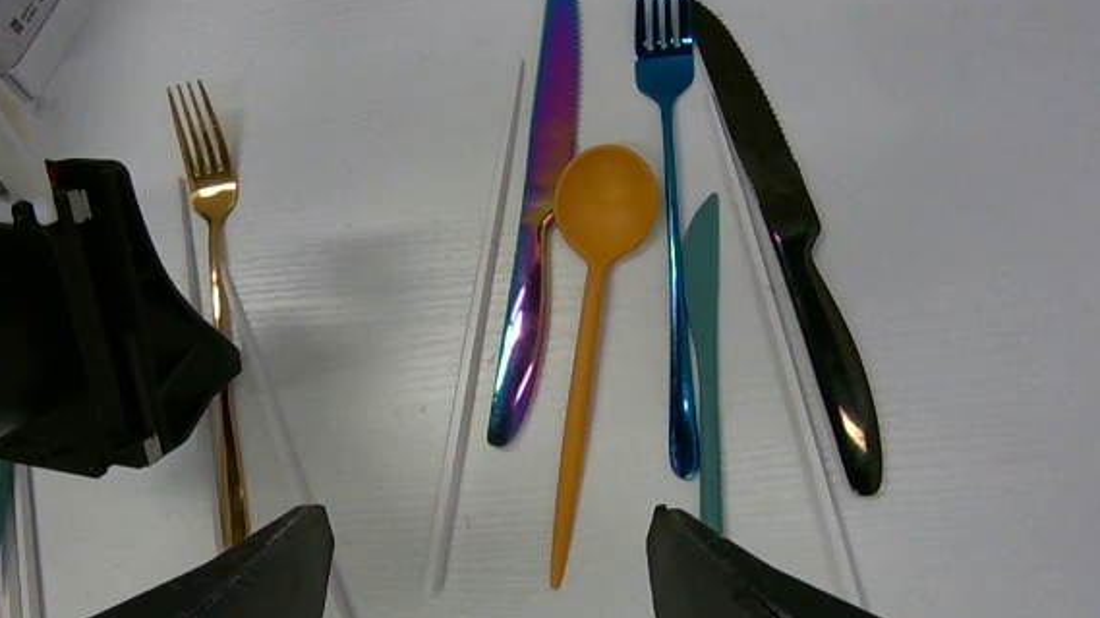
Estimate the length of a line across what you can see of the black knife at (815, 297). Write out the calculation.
True size ≈ 19.7 cm
Opposite edges: (718, 18), (881, 485)
Size in the image = sqrt((881 - 718)^2 + (485 - 18)^2) = 495 px
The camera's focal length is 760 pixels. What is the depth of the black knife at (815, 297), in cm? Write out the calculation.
Distance = focal length * true size / size in the image = 760 * 19.7 / 495 = 30.2 cm
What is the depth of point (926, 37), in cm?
29.3
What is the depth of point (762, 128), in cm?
30.0
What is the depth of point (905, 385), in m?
0.28
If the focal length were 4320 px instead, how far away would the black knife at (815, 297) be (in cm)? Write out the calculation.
Distance = focal length * true size / size in the image = 4320 * 19.7 / 495 = 171.9 cm
